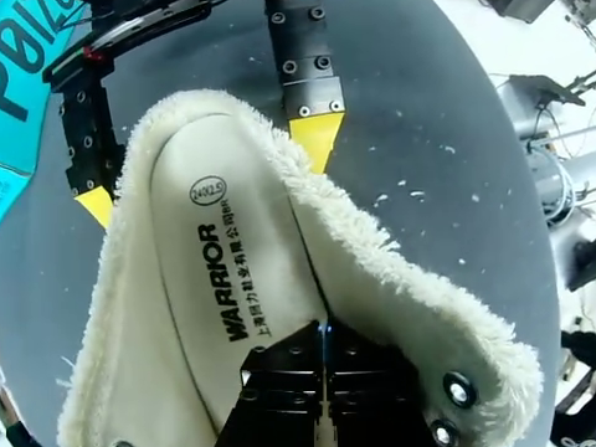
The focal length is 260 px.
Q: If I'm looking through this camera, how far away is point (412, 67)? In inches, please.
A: 5.6 in
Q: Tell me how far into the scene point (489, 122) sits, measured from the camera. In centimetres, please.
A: 13.8 cm
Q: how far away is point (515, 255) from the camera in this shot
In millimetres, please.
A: 128 mm
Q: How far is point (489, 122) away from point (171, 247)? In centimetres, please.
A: 20.7 cm
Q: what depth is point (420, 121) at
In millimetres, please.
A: 136 mm
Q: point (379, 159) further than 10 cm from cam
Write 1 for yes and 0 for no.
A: 1
